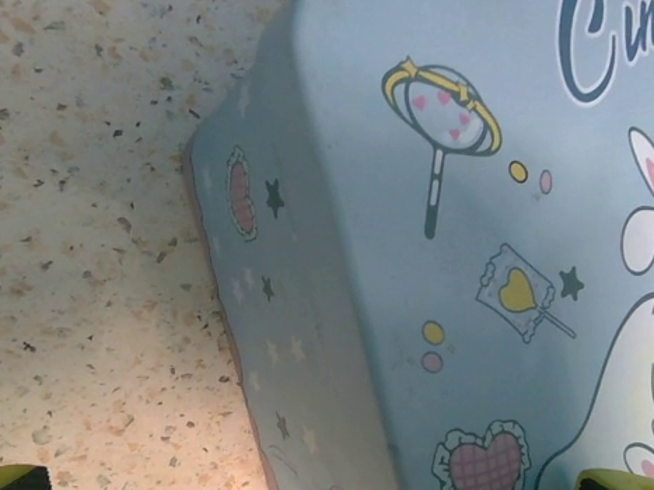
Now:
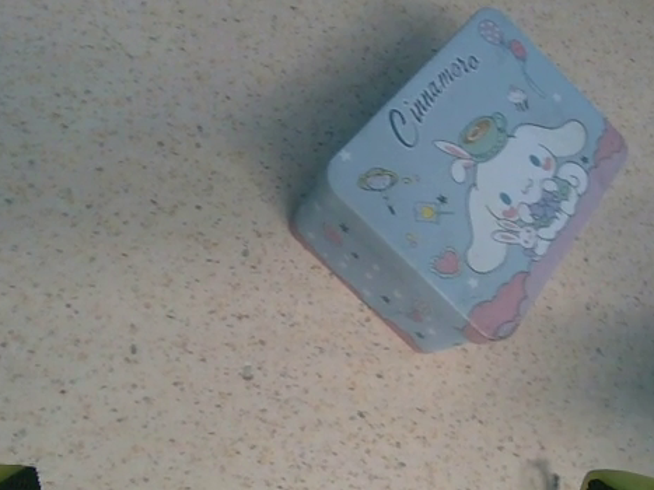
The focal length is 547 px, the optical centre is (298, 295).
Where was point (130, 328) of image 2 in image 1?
out of view
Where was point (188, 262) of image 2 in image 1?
[178, 380]
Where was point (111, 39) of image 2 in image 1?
out of view
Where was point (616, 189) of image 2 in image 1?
out of view
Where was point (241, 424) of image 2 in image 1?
out of view
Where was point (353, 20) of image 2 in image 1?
out of view
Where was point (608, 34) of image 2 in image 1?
out of view
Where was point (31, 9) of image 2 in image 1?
out of view
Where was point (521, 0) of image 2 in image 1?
out of view
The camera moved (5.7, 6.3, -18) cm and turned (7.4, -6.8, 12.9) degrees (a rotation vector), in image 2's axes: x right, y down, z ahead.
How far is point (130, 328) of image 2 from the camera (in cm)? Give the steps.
Same point in image 1: out of view, so can't triangulate
Depth by eye ≈ 29.9 cm
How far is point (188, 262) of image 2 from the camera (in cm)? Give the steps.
Same point in image 1: (178, 380)
Lens distortion: small
Corrected for the turn = (178, 380) rotated by (-7.4, 6.8, -12.9) degrees = (272, 470)
Disparity in y = 470 - 262 = 208 px
Pixels from centre = 470 - 295 = 175 px
Depth = (focal length * move down - pixels from centre * move ahead) / disparity = (547 * 6.3 - 175 * (-18)) / 208 = (3446.1 - (-3150)) / 208 = 6596.1 / 208 = 31.7 cm
